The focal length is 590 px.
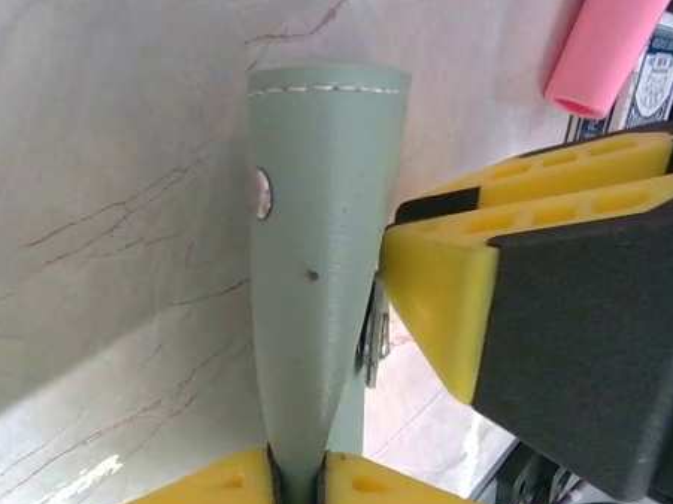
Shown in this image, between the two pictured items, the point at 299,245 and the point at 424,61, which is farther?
the point at 424,61

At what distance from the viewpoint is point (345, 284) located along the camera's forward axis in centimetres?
7.8

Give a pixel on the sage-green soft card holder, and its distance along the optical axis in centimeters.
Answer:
[318, 248], 7.6 centimeters

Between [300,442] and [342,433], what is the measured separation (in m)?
0.019

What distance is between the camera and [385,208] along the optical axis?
3.31 inches

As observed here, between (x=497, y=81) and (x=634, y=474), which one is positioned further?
(x=497, y=81)

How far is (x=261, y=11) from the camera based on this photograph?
0.110m

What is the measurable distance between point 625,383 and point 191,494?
75 millimetres

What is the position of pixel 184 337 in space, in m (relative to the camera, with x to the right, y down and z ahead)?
(-0.032, 0.018, 0.119)

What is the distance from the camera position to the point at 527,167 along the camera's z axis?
0.490 feet

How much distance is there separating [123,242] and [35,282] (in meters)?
0.016

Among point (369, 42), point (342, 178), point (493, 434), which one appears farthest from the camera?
point (493, 434)

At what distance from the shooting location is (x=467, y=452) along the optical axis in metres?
0.270

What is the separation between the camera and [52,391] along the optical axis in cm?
9.9

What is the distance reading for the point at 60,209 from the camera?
3.58 inches

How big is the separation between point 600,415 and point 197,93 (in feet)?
0.304

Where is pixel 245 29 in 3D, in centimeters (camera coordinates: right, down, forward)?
(-1.7, -4.1, 10.8)

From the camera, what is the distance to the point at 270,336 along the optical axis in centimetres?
7.9
